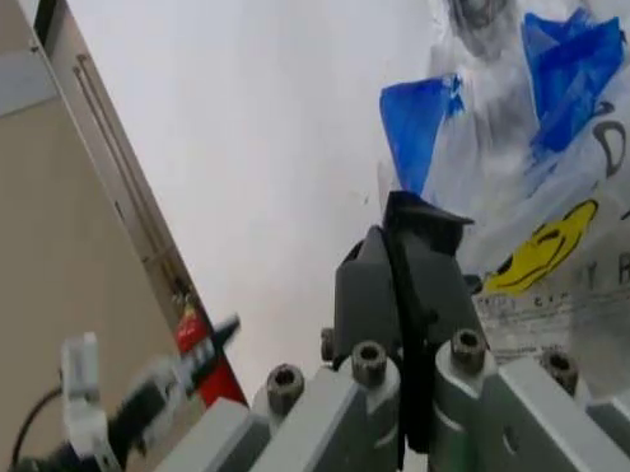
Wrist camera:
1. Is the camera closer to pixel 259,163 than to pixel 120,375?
yes
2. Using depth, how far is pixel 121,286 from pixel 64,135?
2.0ft
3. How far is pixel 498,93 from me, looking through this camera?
1.3ft
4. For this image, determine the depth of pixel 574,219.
1.2ft
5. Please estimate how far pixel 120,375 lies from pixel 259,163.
5.2ft
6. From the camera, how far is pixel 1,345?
5.6ft
